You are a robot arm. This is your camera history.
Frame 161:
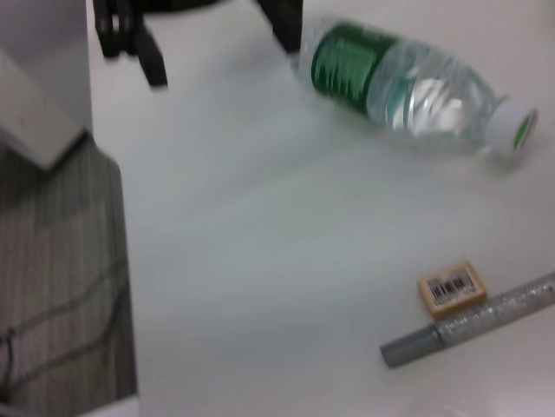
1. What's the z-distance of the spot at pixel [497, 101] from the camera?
31.5 cm.
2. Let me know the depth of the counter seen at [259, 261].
36.2 cm.
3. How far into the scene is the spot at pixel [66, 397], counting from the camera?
117.1 cm.
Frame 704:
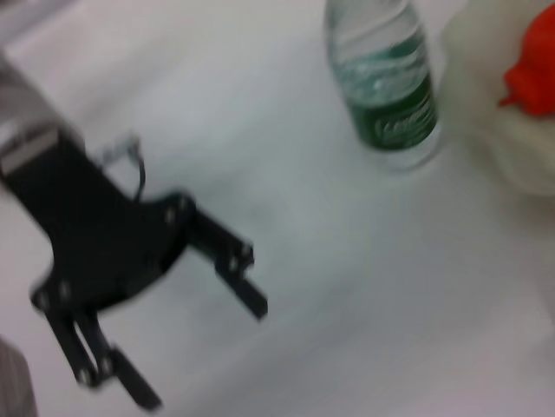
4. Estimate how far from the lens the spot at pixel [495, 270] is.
33.4 cm.
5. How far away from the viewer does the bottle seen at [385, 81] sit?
31.3 cm.
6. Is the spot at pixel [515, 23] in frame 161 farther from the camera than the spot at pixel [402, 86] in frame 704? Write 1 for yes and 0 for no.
1
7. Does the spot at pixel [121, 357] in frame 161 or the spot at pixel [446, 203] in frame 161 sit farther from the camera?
The spot at pixel [121, 357] in frame 161.
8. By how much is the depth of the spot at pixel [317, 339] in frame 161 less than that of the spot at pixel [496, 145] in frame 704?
5.1 cm.
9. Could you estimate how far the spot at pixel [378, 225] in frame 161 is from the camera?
34.6 cm.
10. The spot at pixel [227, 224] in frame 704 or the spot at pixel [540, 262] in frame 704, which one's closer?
The spot at pixel [540, 262] in frame 704.
